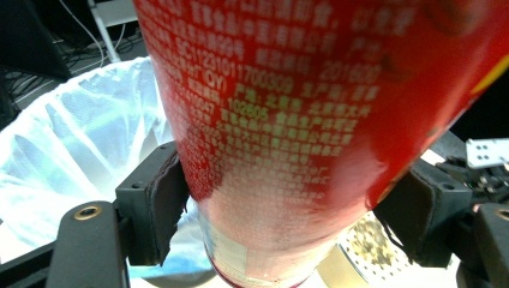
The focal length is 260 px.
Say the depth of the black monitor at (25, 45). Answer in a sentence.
Looking through the camera, the black monitor at (25, 45) is about 138.4 cm away.
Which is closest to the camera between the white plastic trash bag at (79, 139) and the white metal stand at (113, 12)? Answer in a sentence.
Looking at the white plastic trash bag at (79, 139) and the white metal stand at (113, 12), what sits nearer the lens is the white plastic trash bag.
